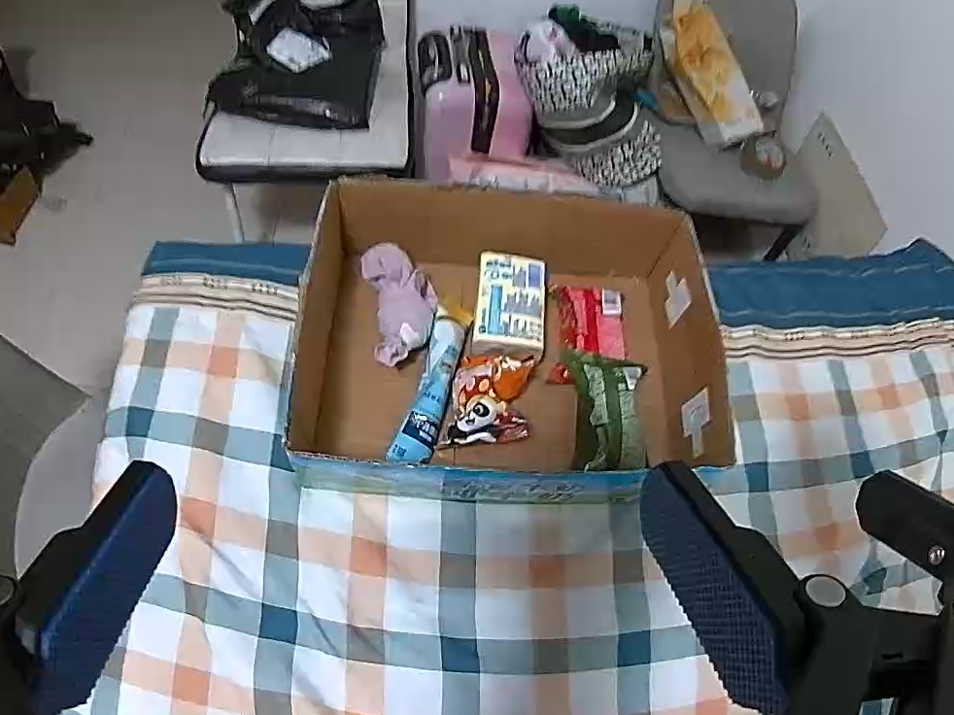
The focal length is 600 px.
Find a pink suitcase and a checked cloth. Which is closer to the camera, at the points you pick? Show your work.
Pink suitcase: pixel (473, 96), depth ≈ 116.2 cm
Checked cloth: pixel (343, 693), depth ≈ 37.4 cm
Depths: 37.4 < 116.2
Closer: checked cloth
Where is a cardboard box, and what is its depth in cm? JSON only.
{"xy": [349, 403], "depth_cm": 51.8}
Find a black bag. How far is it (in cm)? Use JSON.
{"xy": [327, 96], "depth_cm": 115.2}
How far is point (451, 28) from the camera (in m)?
1.267
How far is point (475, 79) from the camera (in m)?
1.172
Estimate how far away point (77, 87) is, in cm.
197.3
